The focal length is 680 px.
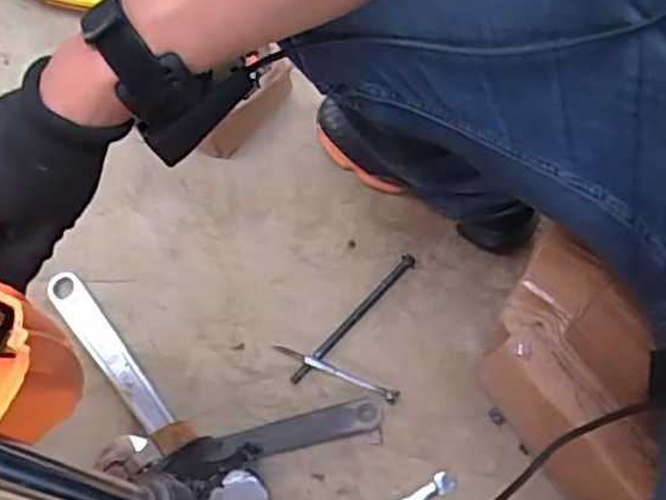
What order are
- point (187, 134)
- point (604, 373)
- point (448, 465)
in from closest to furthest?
point (187, 134) < point (604, 373) < point (448, 465)

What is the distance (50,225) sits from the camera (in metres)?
0.359

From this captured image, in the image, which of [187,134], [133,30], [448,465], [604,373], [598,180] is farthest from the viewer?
[448,465]

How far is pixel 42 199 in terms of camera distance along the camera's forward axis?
342mm

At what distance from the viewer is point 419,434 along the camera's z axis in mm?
735

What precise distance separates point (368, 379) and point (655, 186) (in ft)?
1.317

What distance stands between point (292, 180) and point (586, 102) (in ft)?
1.464

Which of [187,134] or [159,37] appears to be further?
[187,134]

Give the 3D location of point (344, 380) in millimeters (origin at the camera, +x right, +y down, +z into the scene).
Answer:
(12, 138, 741)

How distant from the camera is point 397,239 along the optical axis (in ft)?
2.568

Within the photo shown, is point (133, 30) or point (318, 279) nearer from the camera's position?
point (133, 30)

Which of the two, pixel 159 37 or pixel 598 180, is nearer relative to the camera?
pixel 159 37

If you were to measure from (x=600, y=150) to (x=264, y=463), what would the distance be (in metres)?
0.474

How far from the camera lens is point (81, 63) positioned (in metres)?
0.314

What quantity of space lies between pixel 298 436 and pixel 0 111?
47.8 centimetres

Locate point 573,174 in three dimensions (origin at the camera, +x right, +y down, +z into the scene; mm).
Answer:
(154, -49, 440)

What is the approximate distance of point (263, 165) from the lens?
805mm

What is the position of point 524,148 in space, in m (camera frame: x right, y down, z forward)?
(0.121, -0.065, 0.433)

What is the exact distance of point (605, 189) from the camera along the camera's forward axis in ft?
1.441

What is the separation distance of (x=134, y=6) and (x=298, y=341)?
19.38 inches

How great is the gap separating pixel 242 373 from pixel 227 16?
504 millimetres

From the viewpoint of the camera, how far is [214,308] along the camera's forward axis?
767 mm

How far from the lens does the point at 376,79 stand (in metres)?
0.406
